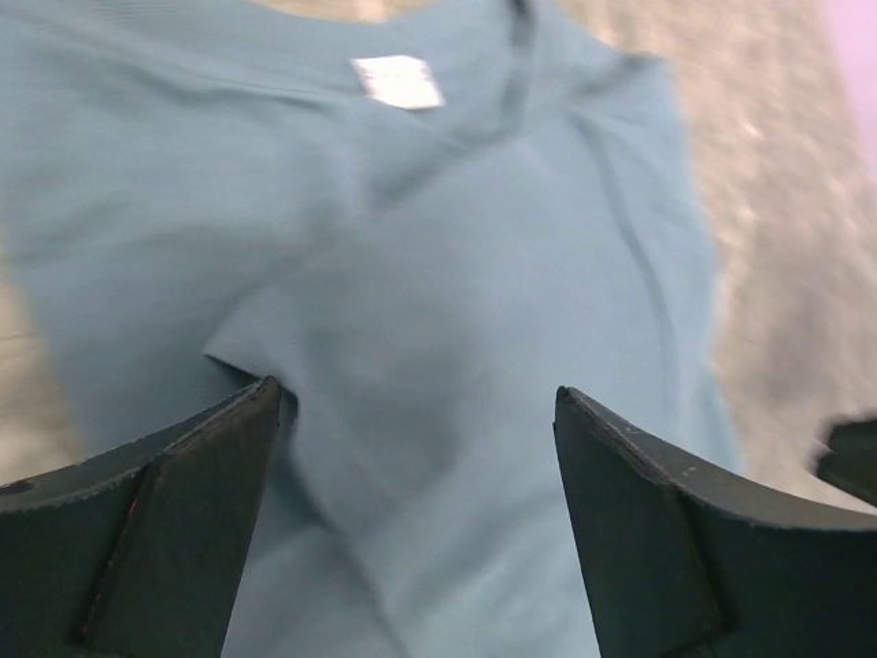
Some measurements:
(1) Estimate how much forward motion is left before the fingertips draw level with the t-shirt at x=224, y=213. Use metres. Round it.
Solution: about 0.05 m
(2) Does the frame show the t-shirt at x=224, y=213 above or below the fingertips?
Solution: above
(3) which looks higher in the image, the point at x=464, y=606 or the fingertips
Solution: the fingertips
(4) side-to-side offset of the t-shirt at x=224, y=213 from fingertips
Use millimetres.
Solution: left 62 mm
